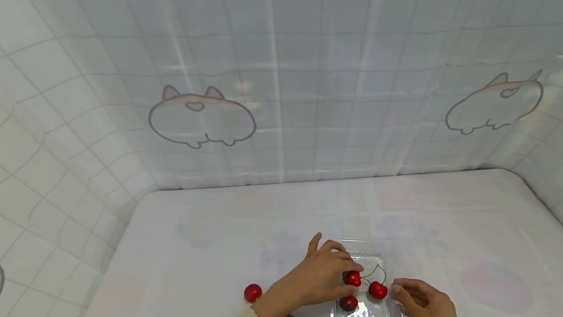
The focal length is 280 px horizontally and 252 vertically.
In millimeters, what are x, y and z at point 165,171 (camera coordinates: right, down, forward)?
(-286, 34, 716)

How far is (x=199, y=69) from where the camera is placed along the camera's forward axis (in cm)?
47.6

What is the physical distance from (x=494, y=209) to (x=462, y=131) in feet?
0.728

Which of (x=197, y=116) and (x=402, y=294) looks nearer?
(x=402, y=294)

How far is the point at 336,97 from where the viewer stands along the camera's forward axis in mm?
514

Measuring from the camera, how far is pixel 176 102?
536mm

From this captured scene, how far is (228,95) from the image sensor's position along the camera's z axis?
51.7cm

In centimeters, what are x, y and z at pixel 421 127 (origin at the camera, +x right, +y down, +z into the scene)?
(30.8, -7.7, 58.0)

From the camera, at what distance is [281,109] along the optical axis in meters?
0.545

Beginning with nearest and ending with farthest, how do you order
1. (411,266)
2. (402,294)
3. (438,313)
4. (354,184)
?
1. (438,313)
2. (402,294)
3. (411,266)
4. (354,184)

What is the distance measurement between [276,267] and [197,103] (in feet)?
1.294

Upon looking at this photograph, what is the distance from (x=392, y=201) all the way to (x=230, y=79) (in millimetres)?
486

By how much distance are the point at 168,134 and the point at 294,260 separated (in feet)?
1.294

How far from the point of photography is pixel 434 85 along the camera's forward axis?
1.603 ft

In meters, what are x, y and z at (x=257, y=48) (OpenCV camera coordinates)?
(-0.039, -0.198, 0.445)

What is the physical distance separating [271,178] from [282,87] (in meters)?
0.318

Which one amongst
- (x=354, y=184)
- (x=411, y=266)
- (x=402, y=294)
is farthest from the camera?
(x=354, y=184)

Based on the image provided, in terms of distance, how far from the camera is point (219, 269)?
587mm

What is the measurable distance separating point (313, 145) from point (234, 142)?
0.579ft

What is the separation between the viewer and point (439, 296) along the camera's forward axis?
1.419ft

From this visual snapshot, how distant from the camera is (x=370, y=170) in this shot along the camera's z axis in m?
0.718

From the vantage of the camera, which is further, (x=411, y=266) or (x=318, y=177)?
(x=318, y=177)

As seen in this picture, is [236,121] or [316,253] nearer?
[316,253]
